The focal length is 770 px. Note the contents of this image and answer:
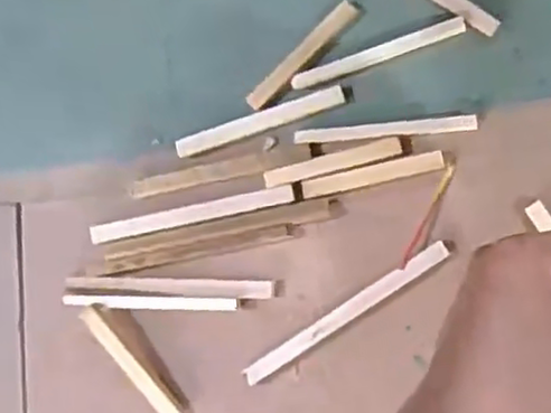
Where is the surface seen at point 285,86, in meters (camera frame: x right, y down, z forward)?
(0.007, -0.091, 0.585)

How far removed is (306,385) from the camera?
57.8 cm

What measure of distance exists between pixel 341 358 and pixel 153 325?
147 mm

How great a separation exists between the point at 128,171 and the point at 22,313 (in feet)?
0.46

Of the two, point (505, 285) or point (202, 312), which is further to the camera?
point (202, 312)

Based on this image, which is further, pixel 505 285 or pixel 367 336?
pixel 367 336

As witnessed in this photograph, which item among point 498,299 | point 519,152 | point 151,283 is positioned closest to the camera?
point 498,299

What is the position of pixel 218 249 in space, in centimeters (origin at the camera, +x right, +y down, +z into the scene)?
(-4.2, 3.2, 59.9)

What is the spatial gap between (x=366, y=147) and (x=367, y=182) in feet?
0.09

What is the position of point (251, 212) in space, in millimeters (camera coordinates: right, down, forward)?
(-18, 4, 596)

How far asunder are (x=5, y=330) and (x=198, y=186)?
0.19 m

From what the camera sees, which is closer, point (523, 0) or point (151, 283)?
point (523, 0)

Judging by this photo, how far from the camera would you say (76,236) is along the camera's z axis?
633mm

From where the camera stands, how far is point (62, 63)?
644 mm

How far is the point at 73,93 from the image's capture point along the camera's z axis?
643 millimetres

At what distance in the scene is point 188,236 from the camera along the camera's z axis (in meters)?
0.61

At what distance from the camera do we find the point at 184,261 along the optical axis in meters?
0.60

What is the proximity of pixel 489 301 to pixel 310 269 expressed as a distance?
0.829 feet

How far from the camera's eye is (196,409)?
1.956ft

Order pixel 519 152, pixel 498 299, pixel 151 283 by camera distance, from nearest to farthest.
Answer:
1. pixel 498 299
2. pixel 519 152
3. pixel 151 283

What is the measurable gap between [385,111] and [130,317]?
0.831 ft

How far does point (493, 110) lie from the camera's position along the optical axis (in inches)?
21.76

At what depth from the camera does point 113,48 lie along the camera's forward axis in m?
0.63
